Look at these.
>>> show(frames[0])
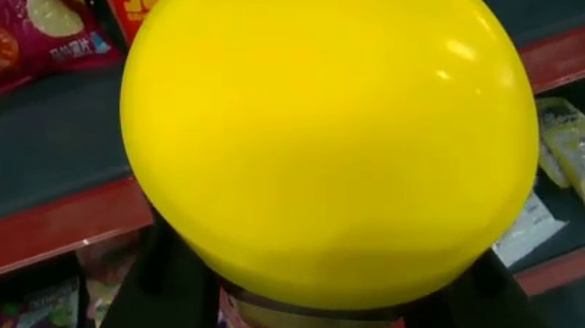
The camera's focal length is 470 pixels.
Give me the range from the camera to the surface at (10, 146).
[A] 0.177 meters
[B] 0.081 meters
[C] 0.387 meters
C
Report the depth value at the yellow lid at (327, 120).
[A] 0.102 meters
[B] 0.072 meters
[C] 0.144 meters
B
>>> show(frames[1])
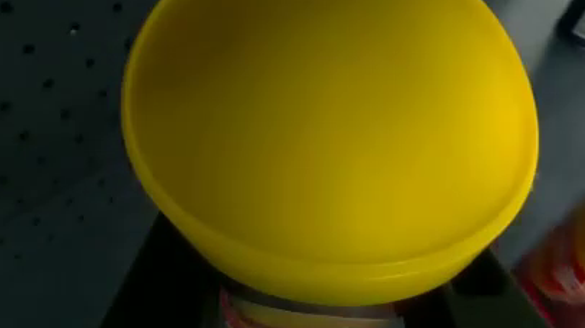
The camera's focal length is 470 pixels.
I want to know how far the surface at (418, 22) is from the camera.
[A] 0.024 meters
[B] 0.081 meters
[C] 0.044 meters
B
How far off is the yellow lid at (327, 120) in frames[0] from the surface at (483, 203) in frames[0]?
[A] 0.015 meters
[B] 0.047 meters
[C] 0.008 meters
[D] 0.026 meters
D
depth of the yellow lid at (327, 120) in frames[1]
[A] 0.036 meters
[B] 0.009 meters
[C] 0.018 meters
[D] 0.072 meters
D
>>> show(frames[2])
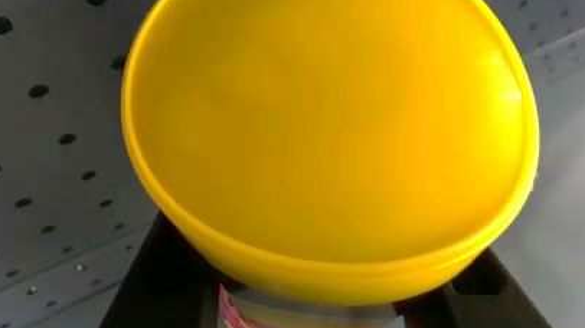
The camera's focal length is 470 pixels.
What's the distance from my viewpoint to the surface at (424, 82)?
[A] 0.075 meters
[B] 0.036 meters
A
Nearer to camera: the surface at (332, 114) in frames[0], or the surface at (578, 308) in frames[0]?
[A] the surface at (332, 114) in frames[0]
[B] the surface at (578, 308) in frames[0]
A
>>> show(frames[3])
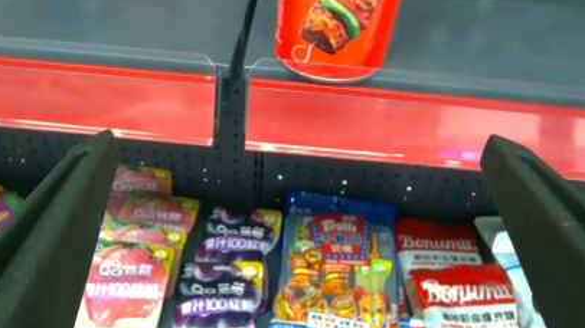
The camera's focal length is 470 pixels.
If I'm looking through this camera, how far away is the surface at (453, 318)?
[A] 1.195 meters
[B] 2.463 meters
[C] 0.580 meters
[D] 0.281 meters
C
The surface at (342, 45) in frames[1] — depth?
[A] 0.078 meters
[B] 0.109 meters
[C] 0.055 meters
A
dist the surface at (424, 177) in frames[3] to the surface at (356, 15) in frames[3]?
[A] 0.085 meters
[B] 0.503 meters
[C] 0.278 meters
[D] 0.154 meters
B
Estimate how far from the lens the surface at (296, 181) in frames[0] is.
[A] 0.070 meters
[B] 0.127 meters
A
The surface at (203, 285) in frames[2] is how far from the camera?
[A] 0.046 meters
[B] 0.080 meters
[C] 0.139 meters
B
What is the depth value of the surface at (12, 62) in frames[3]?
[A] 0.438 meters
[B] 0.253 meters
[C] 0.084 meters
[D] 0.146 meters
B
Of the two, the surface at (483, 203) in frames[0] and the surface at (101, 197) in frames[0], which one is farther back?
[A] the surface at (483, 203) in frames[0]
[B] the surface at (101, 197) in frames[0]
B
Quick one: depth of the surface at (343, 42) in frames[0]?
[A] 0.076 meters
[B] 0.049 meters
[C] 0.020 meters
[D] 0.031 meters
A
